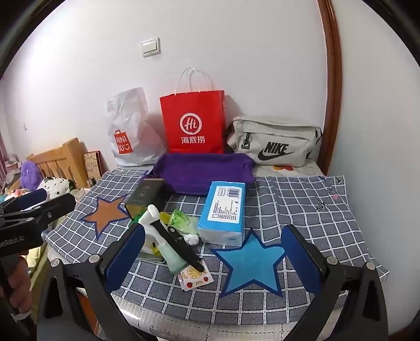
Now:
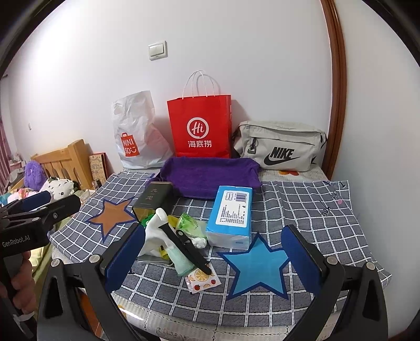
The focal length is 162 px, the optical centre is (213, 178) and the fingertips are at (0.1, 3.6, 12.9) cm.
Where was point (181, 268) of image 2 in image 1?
[173, 266]
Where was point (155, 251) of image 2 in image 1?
[147, 248]
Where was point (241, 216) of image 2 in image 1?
[234, 211]
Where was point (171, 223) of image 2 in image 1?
[162, 220]
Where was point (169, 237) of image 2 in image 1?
[161, 234]
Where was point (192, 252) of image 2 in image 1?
[184, 249]
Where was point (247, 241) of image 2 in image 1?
[240, 238]
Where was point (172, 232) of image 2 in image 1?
[163, 229]
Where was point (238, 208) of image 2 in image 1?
[230, 204]
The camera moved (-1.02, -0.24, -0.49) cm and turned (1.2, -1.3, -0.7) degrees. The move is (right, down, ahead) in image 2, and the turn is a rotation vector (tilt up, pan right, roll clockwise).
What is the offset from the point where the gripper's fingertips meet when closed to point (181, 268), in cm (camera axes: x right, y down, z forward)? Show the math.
Match in image 1: (173, 266)
Lens distortion: too large to triangulate
Estimated depth ≈ 27.3 cm
Right of the camera ≈ -6.1 cm
Down from the camera ≈ 17.4 cm
Offset = (right, down, depth) − fingertips = (-6.1, 17.4, 27.3) − (0.1, 3.6, 12.9) = (-6.2, 13.8, 14.4) cm
Between the fingers? no
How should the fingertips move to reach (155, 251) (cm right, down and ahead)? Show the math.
Match in image 1: (147, 248)
Lens distortion: too large to triangulate
Estimated depth ≈ 29.4 cm
Right of the camera ≈ -11.8 cm
Down from the camera ≈ 15.0 cm
Offset = (right, down, depth) − fingertips = (-11.8, 15.0, 29.4) − (0.1, 3.6, 12.9) = (-11.9, 11.4, 16.5) cm
Between the fingers? no
